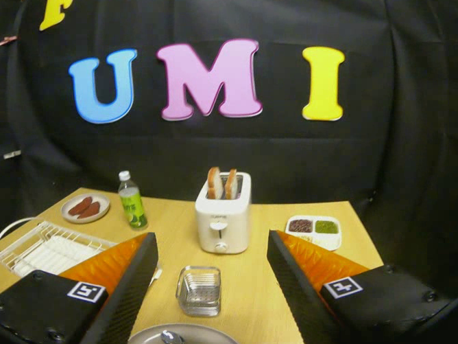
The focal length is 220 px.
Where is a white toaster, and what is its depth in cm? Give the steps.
Pixel: (221, 213)
Edge pixels: (195, 212), (249, 213)
Apparent size = sqrt((249 - 195)^2 + (213 - 212)^2) = 54 px
Actual size: about 11.7 cm
Distance from the camera = focal length * actual size / apparent size = 220 * 11.7 / 54 = 47.7 cm
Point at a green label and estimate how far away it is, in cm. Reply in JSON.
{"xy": [133, 206], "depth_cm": 58.8}
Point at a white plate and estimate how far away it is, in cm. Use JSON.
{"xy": [99, 198], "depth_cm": 77.9}
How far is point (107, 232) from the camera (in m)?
0.598
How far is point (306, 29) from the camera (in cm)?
64.3
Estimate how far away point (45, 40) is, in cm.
74.1
